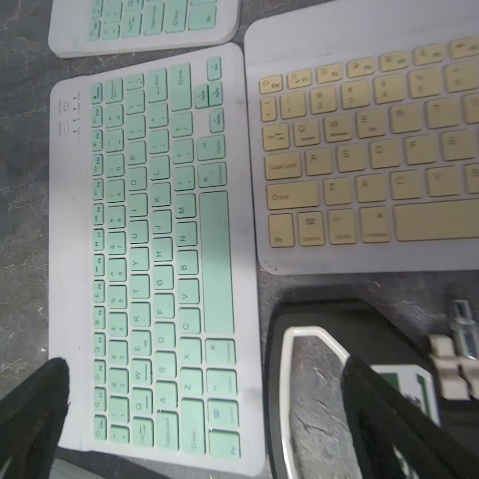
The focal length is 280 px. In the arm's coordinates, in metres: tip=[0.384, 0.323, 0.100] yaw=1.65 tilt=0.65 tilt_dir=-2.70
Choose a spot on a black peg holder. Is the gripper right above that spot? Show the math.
Black peg holder: pixel (470, 437)
Spot straight below the gripper: (242, 327)
Gap right in the image ~ 0.110 m
Gap up in the image ~ -0.040 m
Image right, in the arm's axes = (cos(yaw), sin(yaw)) = (cos(1.65), sin(1.65)) = (-0.079, 0.997)
Image up, in the arm's axes = (-sin(yaw), cos(yaw)) = (-0.997, -0.079)
Move = gap right * image right + gap up * image up = 0.110 * (-0.079, 0.997) + (-0.040) * (-0.997, -0.079) = (0.031, 0.113) m
Goal = tip + move = (0.384, 0.323) + (0.031, 0.113) = (0.415, 0.436) m
Distance to move = sqrt(0.031**2 + 0.113**2) = 0.117 m
Lined up (within 0.02 m)? 0.117 >= 0.02, so no
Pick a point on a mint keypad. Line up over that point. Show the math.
Mint keypad: pixel (153, 238)
Spot straight below the gripper: (242, 327)
Gap right in the image ~ -0.062 m
Gap up in the image ~ 0.053 m
Image right, in the arm's axes = (cos(yaw), sin(yaw)) = (cos(1.65), sin(1.65)) = (-0.079, 0.997)
Image up, in the arm's axes = (-sin(yaw), cos(yaw)) = (-0.997, -0.079)
Move = gap right * image right + gap up * image up = -0.062 * (-0.079, 0.997) + 0.053 * (-0.997, -0.079) = (-0.048, -0.066) m
Goal = tip + move = (0.384, 0.323) + (-0.048, -0.066) = (0.336, 0.257) m
Distance to move = sqrt((-0.048)**2 + (-0.066)**2) = 0.082 m
Lined up before the move (within 0.02 m)? 0.082 >= 0.02, so no
